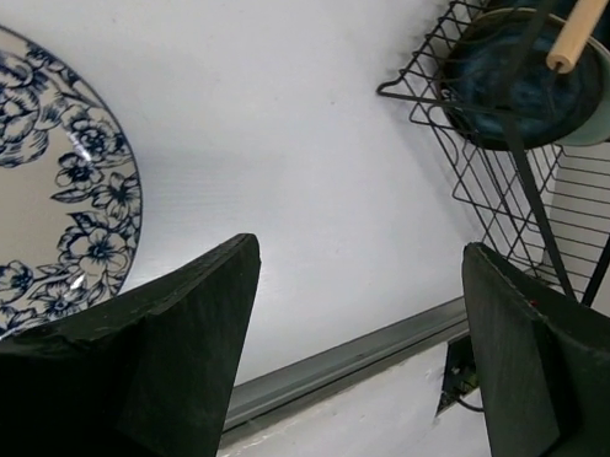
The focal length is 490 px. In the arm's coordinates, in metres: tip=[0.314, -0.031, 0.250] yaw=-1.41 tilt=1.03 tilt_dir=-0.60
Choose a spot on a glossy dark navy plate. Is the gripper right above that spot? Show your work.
Glossy dark navy plate: pixel (474, 78)
Where the gripper would land: (97, 168)
Gap right in the image ~ 0.372 m
Gap up in the image ~ 0.060 m
Image right, in the arm's axes = (cos(yaw), sin(yaw)) = (cos(-1.41), sin(-1.41)) = (0.160, -0.987)
Image up, in the arm's axes = (-sin(yaw), cos(yaw)) = (0.987, 0.160)
Move = gap right * image right + gap up * image up = 0.372 * (0.160, -0.987) + 0.060 * (0.987, 0.160) = (0.119, -0.358) m
Target = tip + move = (0.314, -0.031) + (0.119, -0.358) = (0.433, -0.389) m
Length of the move = sqrt(0.119**2 + (-0.358)**2) = 0.377 m
Lined up (within 0.02 m)? 0.377 >= 0.02, so no
